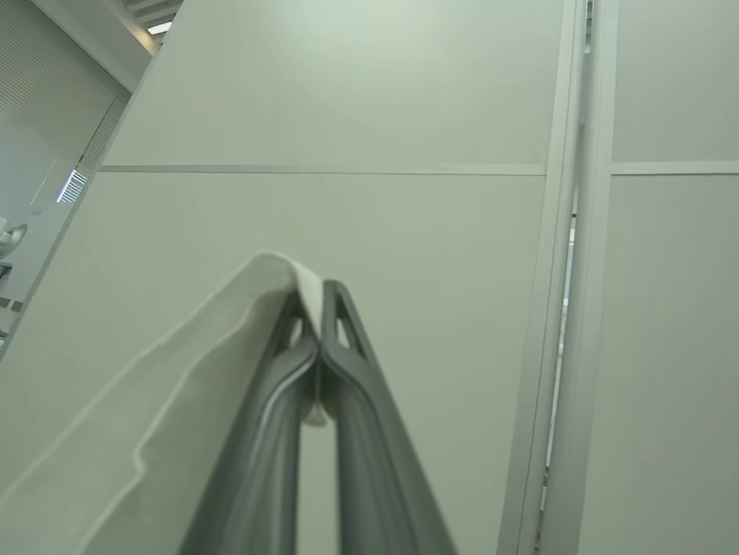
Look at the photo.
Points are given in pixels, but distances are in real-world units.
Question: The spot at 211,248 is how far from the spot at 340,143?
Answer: 29.6 centimetres.

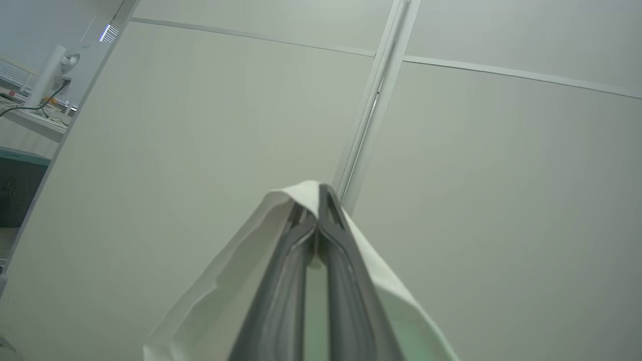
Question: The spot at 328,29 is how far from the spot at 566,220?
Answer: 77.0 centimetres.

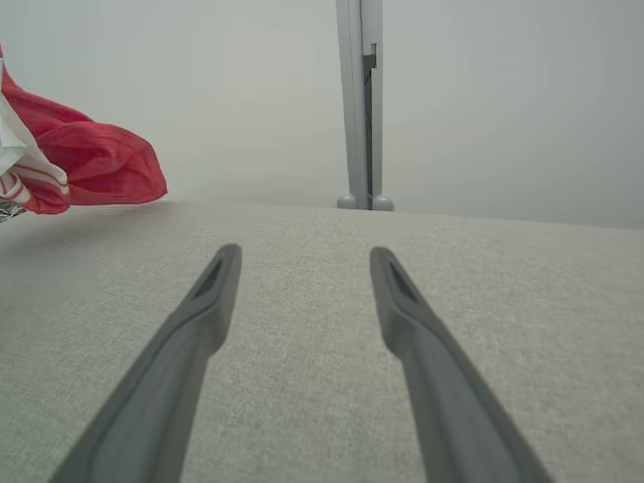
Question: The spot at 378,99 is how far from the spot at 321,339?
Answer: 47.0 centimetres.

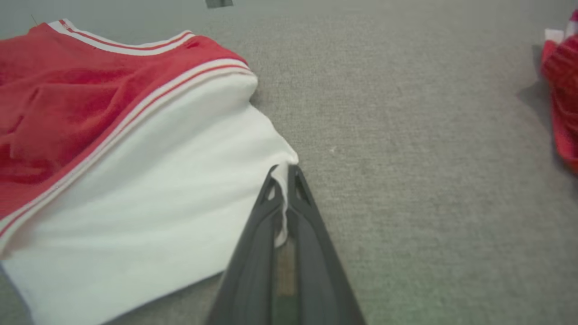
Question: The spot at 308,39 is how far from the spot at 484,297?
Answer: 18.9 centimetres.

